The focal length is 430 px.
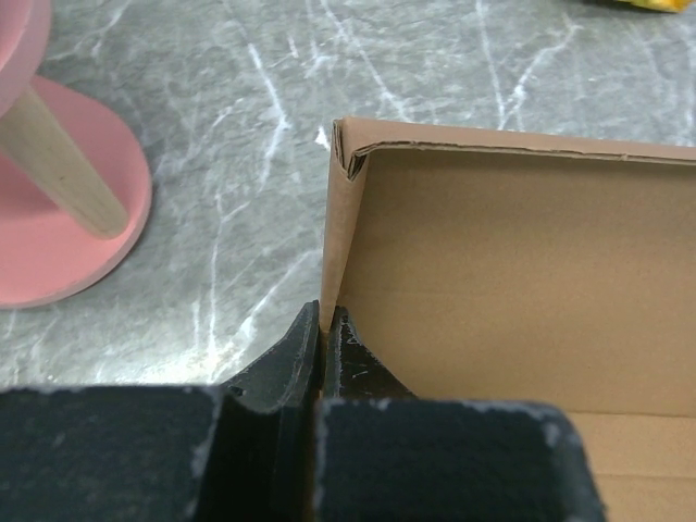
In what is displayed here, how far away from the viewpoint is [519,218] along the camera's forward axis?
0.149m

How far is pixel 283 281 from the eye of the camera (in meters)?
0.355

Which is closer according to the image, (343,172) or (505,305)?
(343,172)

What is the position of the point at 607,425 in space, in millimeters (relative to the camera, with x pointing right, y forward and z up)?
(128, 207, -80)

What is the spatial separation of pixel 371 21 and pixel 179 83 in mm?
214

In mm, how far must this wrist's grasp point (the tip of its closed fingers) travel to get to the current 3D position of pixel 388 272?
26

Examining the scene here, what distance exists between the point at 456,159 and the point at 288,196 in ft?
0.848

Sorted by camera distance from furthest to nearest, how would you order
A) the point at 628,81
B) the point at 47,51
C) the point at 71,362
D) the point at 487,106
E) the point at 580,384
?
the point at 628,81
the point at 487,106
the point at 47,51
the point at 71,362
the point at 580,384

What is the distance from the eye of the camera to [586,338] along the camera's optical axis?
18.3 cm

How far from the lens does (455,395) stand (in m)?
0.196

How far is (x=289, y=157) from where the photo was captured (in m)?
0.390

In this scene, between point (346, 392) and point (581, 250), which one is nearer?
point (346, 392)

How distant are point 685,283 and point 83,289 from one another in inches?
14.71

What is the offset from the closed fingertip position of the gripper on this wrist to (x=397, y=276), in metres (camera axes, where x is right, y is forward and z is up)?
(0.025, 0.008, 0.013)

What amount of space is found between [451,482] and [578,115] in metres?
0.539

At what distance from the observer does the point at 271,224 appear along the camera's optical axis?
0.367 metres

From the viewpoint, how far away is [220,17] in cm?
42.2

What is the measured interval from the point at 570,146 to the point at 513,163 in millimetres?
26

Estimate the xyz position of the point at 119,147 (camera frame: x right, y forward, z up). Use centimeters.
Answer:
(-18.1, 33.6, 9.3)

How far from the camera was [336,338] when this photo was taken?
0.357 ft

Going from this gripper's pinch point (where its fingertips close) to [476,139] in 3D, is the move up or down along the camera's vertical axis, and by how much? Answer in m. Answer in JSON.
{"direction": "up", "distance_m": 0.050}

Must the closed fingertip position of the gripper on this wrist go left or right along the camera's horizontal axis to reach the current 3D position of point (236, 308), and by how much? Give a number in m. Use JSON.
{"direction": "left", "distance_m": 0.082}

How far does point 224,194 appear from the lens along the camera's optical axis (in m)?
0.368

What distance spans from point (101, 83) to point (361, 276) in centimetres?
35.8

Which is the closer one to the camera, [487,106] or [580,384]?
[580,384]

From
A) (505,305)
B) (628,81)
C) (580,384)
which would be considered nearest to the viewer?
(505,305)

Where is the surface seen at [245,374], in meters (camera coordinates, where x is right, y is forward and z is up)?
(-0.020, 0.086, -0.022)
